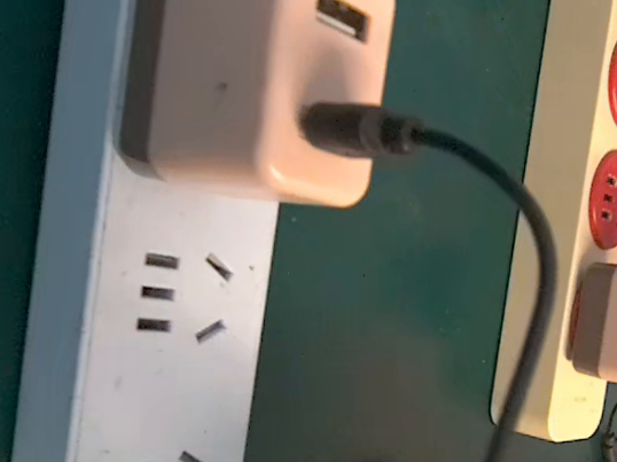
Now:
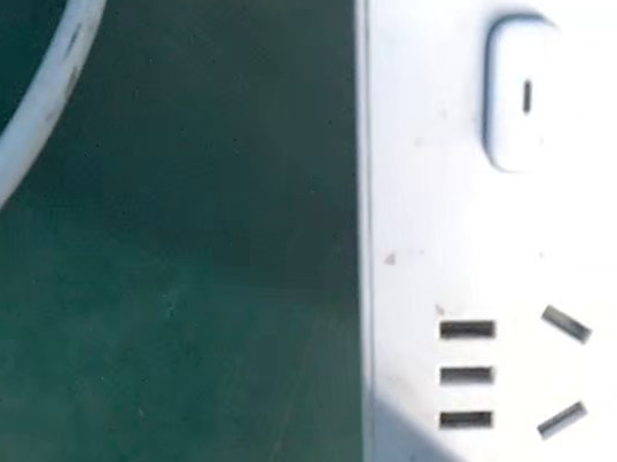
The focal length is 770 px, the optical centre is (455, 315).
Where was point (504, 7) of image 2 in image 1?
moved
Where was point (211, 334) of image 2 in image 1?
out of view
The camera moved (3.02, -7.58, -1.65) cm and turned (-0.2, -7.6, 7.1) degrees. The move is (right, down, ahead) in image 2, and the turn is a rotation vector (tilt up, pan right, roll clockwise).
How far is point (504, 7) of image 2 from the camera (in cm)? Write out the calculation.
In image 1: it moved, so can't triangulate
Estimated depth ≈ 8.3 cm
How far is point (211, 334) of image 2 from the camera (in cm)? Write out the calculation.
In image 1: out of view, so can't triangulate
Estimated depth ≈ 21.0 cm
